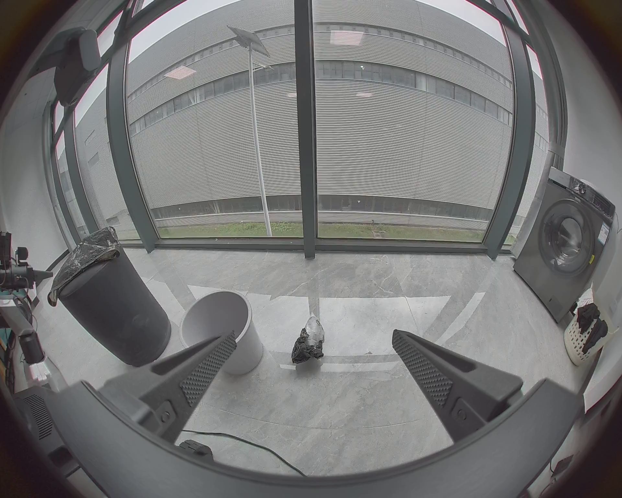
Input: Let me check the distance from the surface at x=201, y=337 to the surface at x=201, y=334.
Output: Approximately 1.5 cm.
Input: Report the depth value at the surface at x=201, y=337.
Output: 45.9 cm.
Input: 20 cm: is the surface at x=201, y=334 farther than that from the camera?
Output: Yes.
